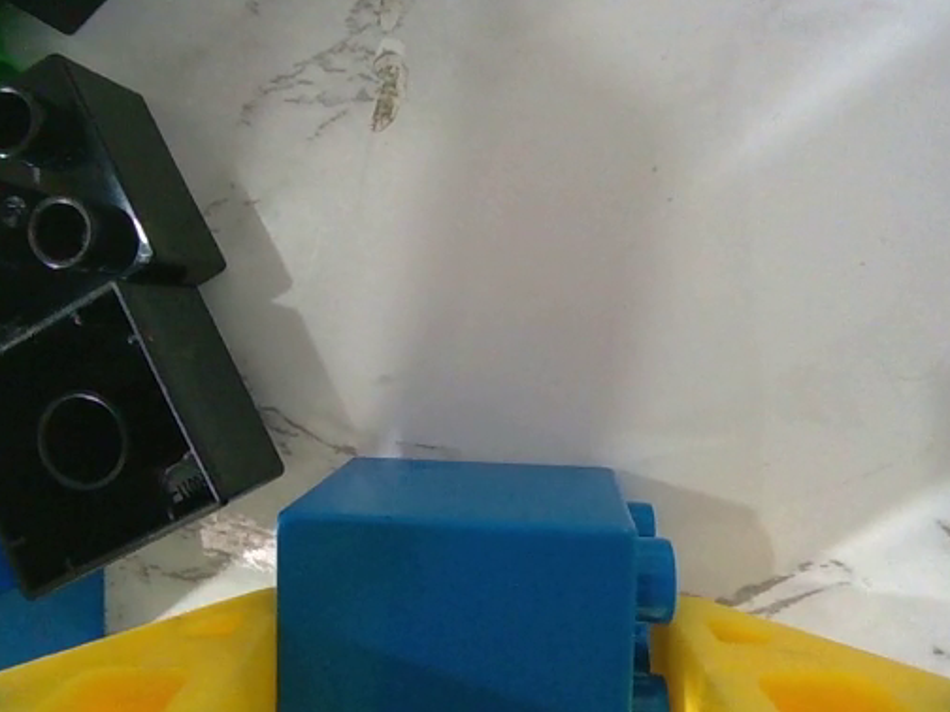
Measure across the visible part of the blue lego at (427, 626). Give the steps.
True size ≈ 3.8 cm
Endpoints: (278, 626), (638, 626)
Apparent size = 638 − 278 = 360 px
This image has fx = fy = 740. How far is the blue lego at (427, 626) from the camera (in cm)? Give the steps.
Distance from the camera = focal length × true size ÷ apparent size = 740 × 3.8 ÷ 360 = 7.8 cm
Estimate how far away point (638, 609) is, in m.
0.084
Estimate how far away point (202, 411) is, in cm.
9.5
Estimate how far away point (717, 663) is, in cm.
7.3
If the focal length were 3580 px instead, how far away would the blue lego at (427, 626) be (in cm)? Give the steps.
Distance from the camera = focal length × true size ÷ apparent size = 3580 × 3.8 ÷ 360 = 37.8 cm
